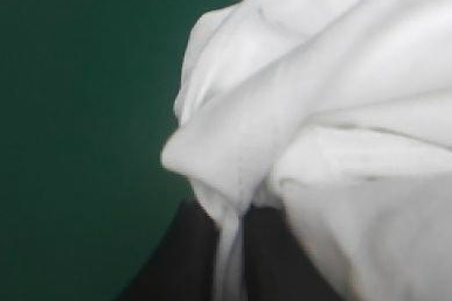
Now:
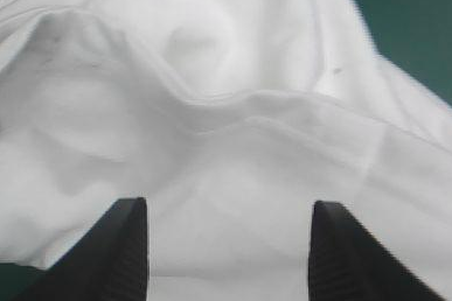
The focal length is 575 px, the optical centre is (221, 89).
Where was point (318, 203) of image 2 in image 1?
on the gripper
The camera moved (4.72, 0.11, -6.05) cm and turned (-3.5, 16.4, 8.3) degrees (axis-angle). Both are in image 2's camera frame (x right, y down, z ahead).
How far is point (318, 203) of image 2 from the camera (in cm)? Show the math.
Same point in image 1: it moves with the camera, so can't triangulate
Depth by eye ≈ 11.8 cm
